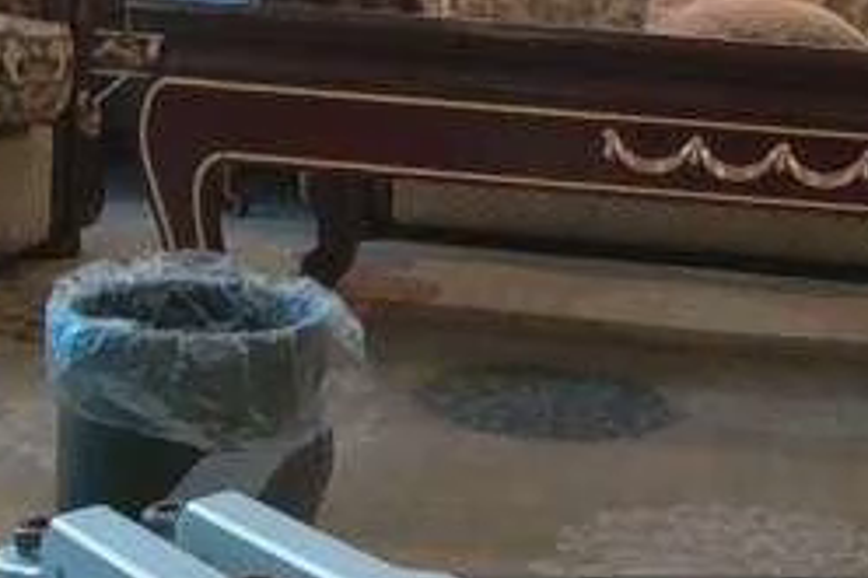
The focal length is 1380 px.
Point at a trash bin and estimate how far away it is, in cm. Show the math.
Location: (187, 359)
Opposite edges: (49, 381), (332, 386)
Apparent size = sqrt((332 - 49)^2 + (386 - 381)^2) = 283 px
True size ≈ 22.3 cm
Depth = focal length * true size / apparent size = 1380 * 22.3 / 283 = 108.7 cm
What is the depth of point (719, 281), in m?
2.842
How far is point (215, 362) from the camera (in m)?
1.073
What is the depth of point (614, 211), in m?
2.922
